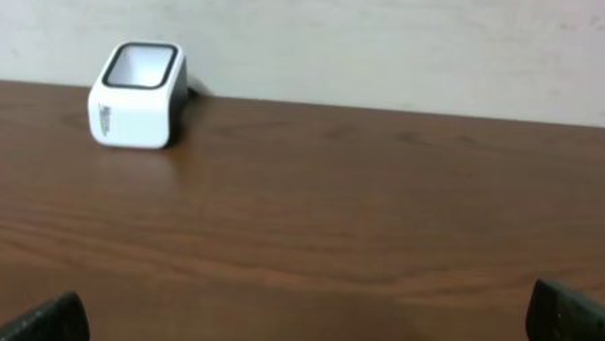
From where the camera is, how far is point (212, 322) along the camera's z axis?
29.1 centimetres

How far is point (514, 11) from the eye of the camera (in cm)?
49.6

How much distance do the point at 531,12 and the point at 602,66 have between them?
0.11 metres

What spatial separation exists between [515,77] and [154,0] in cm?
45.6

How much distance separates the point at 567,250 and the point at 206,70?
0.45 metres

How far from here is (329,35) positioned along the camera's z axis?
1.755ft

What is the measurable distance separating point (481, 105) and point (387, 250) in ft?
0.97

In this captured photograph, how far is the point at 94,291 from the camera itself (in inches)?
12.36

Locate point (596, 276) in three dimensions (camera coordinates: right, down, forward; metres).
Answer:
(0.225, 0.082, 0.335)

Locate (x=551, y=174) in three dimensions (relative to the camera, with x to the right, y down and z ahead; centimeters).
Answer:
(26.3, 0.4, 46.1)

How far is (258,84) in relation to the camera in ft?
1.90

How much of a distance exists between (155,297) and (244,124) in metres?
0.27

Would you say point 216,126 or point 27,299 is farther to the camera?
point 216,126

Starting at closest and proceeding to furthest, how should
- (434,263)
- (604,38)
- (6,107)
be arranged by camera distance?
(434,263) → (604,38) → (6,107)

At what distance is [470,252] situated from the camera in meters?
0.35

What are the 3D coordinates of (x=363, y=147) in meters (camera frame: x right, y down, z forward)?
(0.069, -0.026, 0.500)

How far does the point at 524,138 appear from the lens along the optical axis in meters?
0.53

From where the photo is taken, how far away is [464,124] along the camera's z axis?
1.828 ft

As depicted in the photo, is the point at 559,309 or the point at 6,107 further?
the point at 6,107

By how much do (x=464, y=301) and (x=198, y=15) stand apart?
44.1 cm

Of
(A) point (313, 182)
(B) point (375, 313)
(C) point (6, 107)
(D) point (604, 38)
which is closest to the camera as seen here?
(B) point (375, 313)

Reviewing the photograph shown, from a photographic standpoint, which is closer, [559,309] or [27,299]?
[559,309]

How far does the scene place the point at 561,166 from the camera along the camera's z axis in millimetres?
478
